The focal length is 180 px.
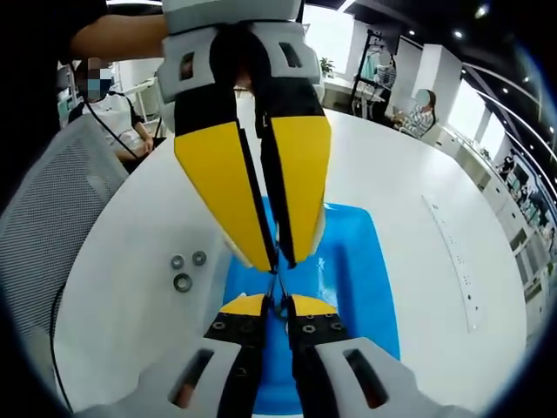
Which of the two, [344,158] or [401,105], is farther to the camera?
[401,105]

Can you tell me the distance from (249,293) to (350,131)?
1.644 feet

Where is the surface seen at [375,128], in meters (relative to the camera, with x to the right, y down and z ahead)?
(0.347, -0.306, 0.551)

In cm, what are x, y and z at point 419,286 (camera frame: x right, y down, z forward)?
(17.8, 9.3, 17.0)

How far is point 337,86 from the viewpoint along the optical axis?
161.1 cm

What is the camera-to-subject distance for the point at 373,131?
516 mm

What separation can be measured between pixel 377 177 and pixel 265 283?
0.948ft

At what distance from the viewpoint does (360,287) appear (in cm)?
15.0

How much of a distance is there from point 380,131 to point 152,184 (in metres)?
0.675

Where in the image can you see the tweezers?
(277,278)

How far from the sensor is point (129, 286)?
0.438ft

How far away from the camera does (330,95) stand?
7.431ft

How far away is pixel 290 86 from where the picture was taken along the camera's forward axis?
2.28 inches

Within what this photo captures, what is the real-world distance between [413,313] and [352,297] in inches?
3.57

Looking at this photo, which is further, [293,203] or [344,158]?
[344,158]

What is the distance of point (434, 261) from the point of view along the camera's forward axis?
196 millimetres

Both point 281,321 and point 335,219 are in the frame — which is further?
point 335,219

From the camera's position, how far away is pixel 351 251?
0.182 m
